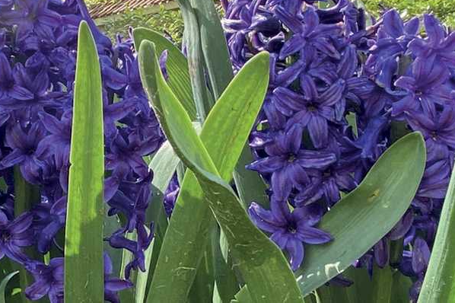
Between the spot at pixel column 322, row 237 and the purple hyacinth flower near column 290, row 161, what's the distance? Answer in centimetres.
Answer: Approx. 5.1 cm
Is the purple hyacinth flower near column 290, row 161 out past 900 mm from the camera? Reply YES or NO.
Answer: NO
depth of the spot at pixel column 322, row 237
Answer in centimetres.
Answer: Approx. 56.3 cm
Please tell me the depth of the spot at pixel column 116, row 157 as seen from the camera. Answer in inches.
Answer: Approx. 23.1 in
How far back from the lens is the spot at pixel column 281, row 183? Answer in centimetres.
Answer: Approx. 57.0 cm
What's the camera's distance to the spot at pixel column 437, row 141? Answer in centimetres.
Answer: Approx. 59.0 cm
